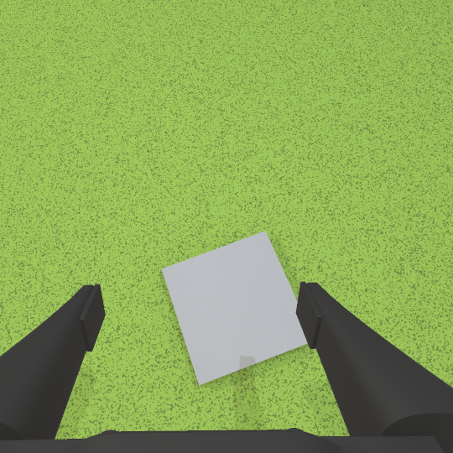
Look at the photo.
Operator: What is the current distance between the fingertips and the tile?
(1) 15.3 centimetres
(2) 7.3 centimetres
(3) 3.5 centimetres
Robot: (2)
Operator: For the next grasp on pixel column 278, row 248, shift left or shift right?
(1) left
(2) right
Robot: (2)
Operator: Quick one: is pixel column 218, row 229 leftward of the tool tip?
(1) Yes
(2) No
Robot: (2)
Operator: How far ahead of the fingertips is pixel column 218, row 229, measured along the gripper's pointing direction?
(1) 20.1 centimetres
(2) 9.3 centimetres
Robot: (2)
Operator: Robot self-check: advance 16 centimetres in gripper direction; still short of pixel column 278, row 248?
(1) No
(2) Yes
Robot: (1)
